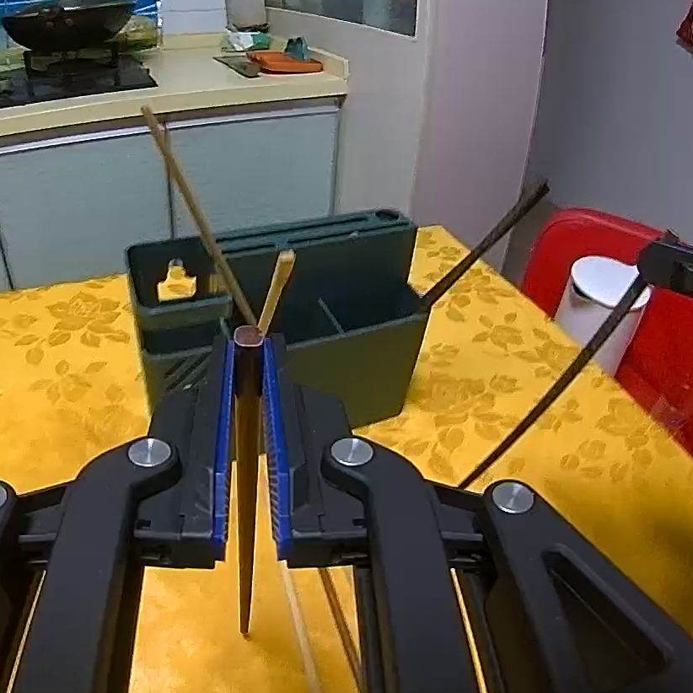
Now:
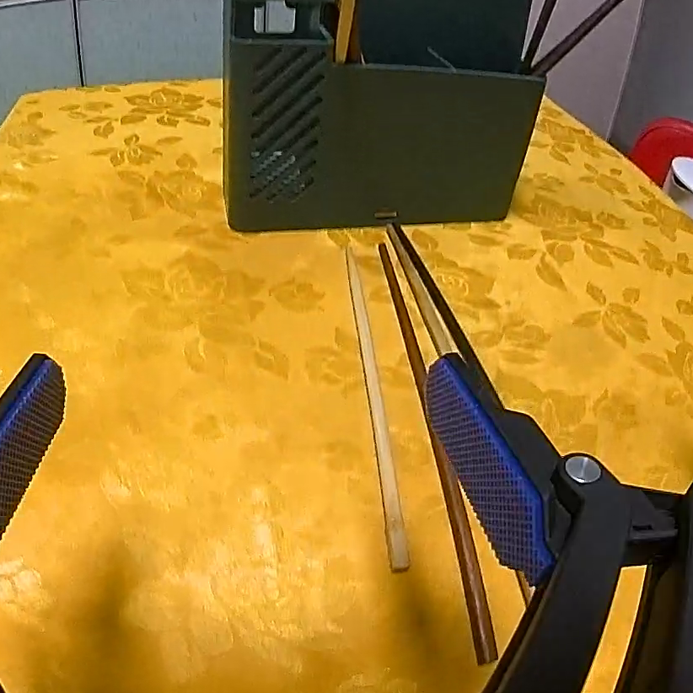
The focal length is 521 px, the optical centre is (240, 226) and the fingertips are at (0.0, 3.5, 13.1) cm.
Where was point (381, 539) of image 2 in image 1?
out of view
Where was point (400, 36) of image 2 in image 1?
[293, 297]
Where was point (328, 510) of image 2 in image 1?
out of view
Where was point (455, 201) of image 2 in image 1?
[353, 416]
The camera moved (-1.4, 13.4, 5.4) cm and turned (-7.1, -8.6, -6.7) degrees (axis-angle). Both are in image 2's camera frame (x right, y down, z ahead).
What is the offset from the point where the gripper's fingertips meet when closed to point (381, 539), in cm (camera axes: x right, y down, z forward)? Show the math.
Same point in image 1: out of view, so can't triangulate
Depth ≈ 17.0 cm
Right of the camera ≈ 5.5 cm
Down from the camera ≈ 12.2 cm
Offset = (right, down, depth) - fingertips = (5.5, 12.2, 17.0) - (0.0, 3.5, 13.1) = (5.5, 8.7, 3.9) cm
Between the fingers? no
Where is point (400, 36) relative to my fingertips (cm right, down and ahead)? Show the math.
Same point in image 1: (293, 297)
Lens distortion: too large to triangulate
Depth ≈ 30.7 cm
Right of the camera ≈ 10.3 cm
Down from the camera ≈ -12.2 cm
Offset = (right, down, depth) - fingertips = (10.3, -12.2, 30.7) - (0.0, 3.5, 13.1) = (10.3, -15.7, 17.6) cm
Between the fingers? no
